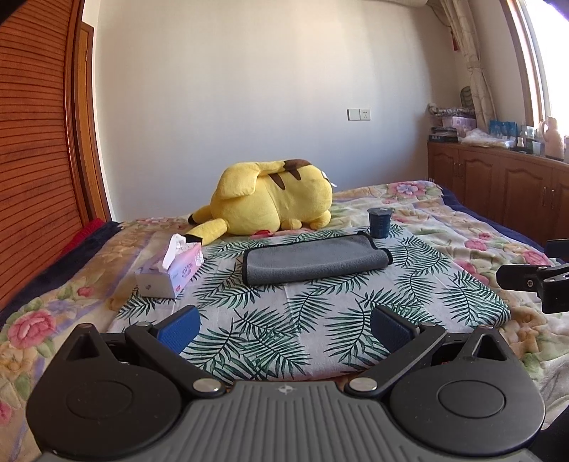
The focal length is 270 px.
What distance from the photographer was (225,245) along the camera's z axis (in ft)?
2.15

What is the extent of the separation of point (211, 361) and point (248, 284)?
186mm

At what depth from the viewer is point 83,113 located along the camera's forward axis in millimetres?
1210

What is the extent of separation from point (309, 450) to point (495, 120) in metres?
1.93

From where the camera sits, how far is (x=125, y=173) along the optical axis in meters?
1.57

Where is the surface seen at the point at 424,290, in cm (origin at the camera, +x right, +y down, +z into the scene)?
(22.8, 7.2, 39.4)

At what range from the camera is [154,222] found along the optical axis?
0.92 m

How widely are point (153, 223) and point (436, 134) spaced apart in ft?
6.16

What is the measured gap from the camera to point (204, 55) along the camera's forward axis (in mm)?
1338

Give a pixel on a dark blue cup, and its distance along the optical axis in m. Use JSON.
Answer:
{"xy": [379, 221], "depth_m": 0.603}

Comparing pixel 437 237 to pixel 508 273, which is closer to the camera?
pixel 508 273

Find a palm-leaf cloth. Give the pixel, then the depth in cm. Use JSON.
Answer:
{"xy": [305, 313], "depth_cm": 37.8}

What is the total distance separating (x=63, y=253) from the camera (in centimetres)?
59.0

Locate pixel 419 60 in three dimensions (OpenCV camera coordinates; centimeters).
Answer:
(98.6, -138.9, 143.0)

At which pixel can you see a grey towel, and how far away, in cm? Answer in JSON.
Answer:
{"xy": [315, 261], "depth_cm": 50.3}

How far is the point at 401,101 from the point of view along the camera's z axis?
5.107ft

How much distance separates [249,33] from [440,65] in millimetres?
1451

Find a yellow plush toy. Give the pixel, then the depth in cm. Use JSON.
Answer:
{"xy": [270, 204], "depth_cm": 75.1}

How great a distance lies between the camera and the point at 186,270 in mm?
481

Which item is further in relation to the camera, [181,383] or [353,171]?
[353,171]

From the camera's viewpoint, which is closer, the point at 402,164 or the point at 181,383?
the point at 181,383

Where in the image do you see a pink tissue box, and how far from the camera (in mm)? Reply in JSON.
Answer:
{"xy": [170, 273], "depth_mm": 425}
